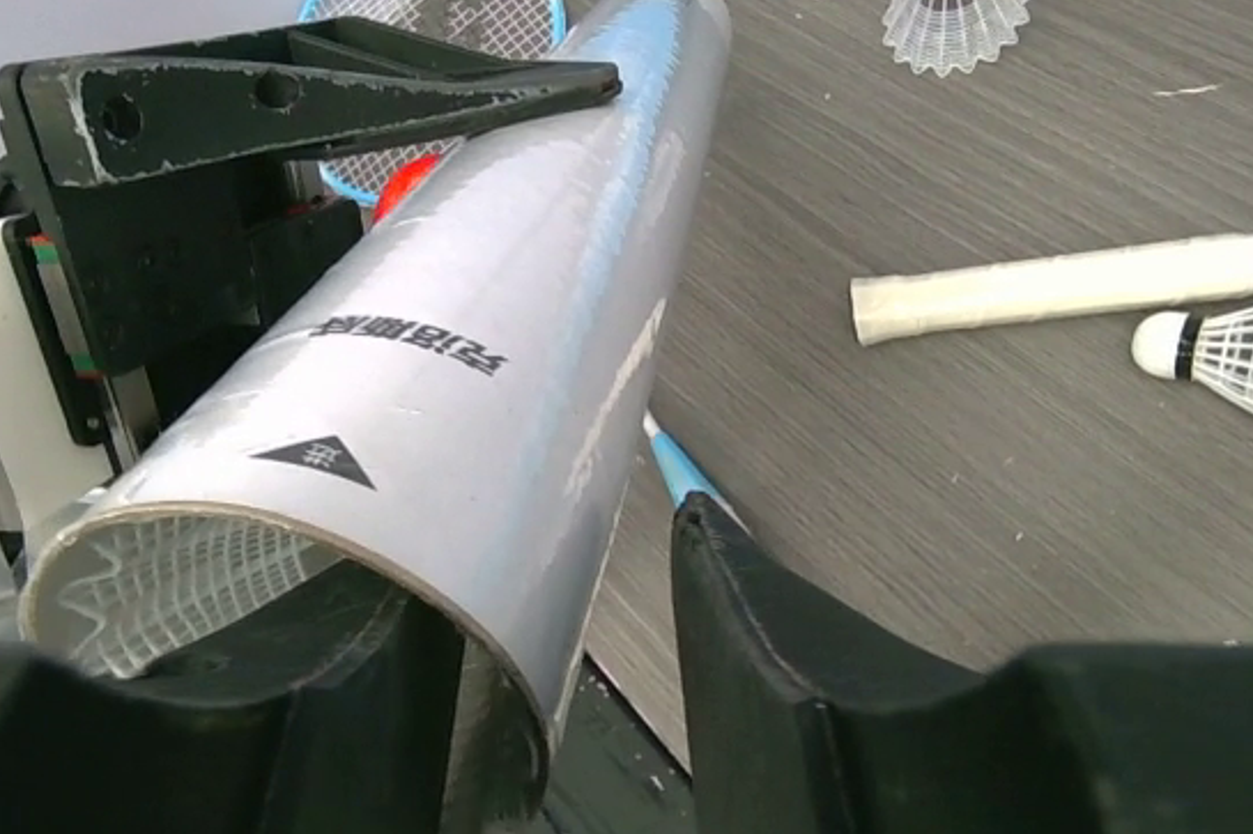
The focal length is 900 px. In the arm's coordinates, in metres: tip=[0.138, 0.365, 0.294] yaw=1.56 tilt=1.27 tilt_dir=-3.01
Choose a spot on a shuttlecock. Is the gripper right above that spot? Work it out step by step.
Shuttlecock: pixel (957, 10)
Spot straight below the gripper: (839, 652)
Error right in the picture: about 0.088 m
Error up in the picture: about 0.295 m
Picture right, in the arm's axes = (cos(yaw), sin(yaw)) = (cos(1.56), sin(1.56)) = (0.011, 1.000)
Picture up, in the arm's axes = (-sin(yaw), cos(yaw)) = (-1.000, 0.011)
Move = error right * picture right + error up * picture up = 0.088 * (0.011, 1.000) + 0.295 * (-1.000, 0.011) = (-0.294, 0.091) m
Goal = tip + move = (0.138, 0.365) + (-0.294, 0.091) = (-0.156, 0.456) m
Distance to move = sqrt((-0.294)^2 + 0.091^2) = 0.308 m
Lined up (within 0.02 m)? 0.308 >= 0.02, so no
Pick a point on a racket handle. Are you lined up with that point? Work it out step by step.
Racket handle: pixel (1228, 265)
Spot straight below the gripper: (839, 652)
Error right in the picture: about 0.167 m
Error up in the picture: about 0.139 m
Picture right, in the arm's axes = (cos(yaw), sin(yaw)) = (cos(1.56), sin(1.56)) = (0.011, 1.000)
Picture up, in the arm's axes = (-sin(yaw), cos(yaw)) = (-1.000, 0.011)
Move = error right * picture right + error up * picture up = 0.167 * (0.011, 1.000) + 0.139 * (-1.000, 0.011) = (-0.137, 0.169) m
Goal = tip + move = (0.138, 0.365) + (-0.137, 0.169) = (0.001, 0.534) m
Distance to move = sqrt((-0.137)^2 + 0.169^2) = 0.218 m
Lined up (within 0.02 m)? 0.218 >= 0.02, so no
